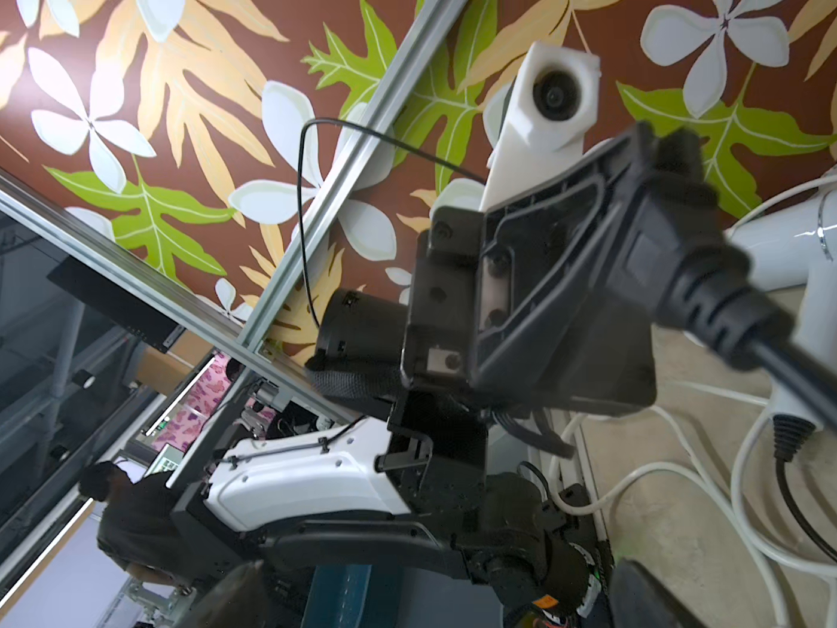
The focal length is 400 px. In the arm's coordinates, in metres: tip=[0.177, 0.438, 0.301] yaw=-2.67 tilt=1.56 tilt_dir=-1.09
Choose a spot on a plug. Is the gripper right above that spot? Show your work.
Plug: at (663, 261)
Where the gripper would land: below the picture
Error right in the picture ≈ 0.081 m
Error up in the picture ≈ 0.016 m
Picture right, in the arm's axes = (cos(yaw), sin(yaw)) = (cos(-2.67), sin(-2.67)) = (-0.891, -0.454)
Picture up, in the arm's axes = (-sin(yaw), cos(yaw)) = (0.454, -0.891)
Move = error right · picture right + error up · picture up = 0.081 · (-0.891, -0.454) + 0.016 · (0.454, -0.891) = (-0.065, -0.051) m
Goal = tip + move = (0.177, 0.438) + (-0.065, -0.051) = (0.112, 0.387) m
Length of the move = √((-0.065)² + (-0.051)²) = 0.083 m
Lined up (within 0.02 m)? 0.083 ≥ 0.02, so no
